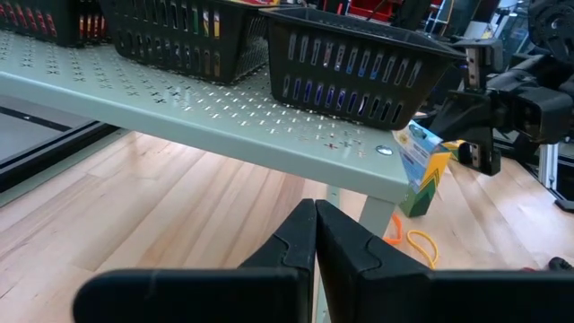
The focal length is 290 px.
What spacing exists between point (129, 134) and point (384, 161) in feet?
1.27

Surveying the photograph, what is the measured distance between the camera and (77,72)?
168 mm

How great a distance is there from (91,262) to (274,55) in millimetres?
220

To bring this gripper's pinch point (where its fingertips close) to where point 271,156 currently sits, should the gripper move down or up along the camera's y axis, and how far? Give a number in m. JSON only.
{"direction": "up", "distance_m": 0.023}

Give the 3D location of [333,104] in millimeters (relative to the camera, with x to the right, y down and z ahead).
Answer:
(27, -37, 180)

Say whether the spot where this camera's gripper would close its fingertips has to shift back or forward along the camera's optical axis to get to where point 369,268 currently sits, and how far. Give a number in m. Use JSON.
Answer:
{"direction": "back", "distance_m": 0.051}

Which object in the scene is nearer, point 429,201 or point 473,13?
point 429,201

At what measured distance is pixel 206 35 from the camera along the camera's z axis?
177mm

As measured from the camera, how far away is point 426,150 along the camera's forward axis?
326 mm

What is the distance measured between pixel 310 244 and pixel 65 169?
359 millimetres

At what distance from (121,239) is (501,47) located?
43.8cm

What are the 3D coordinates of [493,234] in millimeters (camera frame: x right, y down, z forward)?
(269, 92, 378)

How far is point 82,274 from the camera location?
0.737 feet

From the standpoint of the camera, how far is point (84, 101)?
5.73 inches

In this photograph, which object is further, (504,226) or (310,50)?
(504,226)

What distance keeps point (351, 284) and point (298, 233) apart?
19 millimetres

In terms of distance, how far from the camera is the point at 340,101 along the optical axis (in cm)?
17.9

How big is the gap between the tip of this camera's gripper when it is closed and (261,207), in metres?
0.23

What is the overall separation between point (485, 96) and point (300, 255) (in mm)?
367

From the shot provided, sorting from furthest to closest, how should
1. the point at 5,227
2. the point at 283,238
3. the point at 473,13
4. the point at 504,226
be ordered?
the point at 473,13, the point at 504,226, the point at 5,227, the point at 283,238

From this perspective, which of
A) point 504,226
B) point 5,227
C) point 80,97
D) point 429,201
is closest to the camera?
point 80,97

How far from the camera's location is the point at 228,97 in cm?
18.4

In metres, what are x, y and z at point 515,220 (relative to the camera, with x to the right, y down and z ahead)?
(0.329, 0.082, 0.419)

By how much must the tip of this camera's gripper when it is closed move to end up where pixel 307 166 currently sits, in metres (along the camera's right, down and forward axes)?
(-0.001, -0.018, 0.032)

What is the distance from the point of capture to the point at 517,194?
1.610 ft

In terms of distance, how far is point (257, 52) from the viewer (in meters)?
0.22

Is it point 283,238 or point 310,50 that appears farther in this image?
point 310,50
